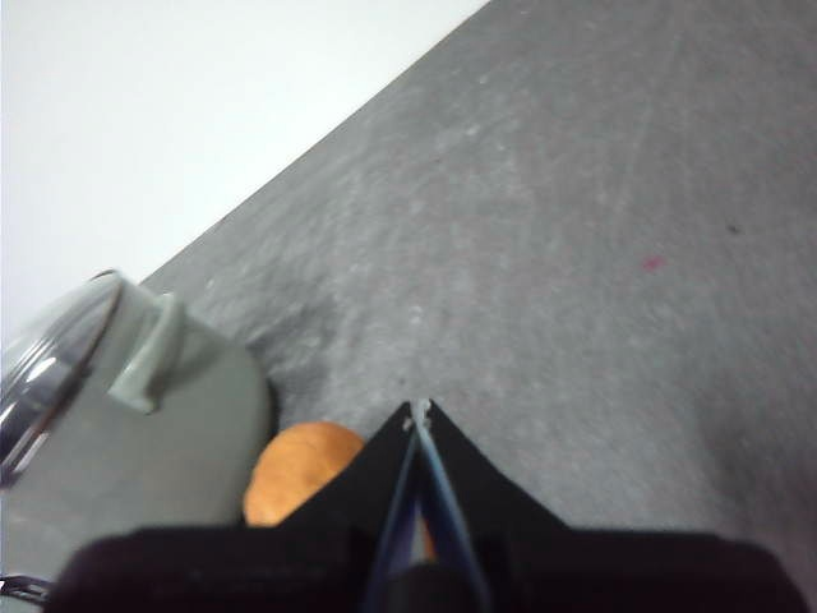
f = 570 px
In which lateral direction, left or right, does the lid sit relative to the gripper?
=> left
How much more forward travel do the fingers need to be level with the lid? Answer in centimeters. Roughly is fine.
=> 27 cm
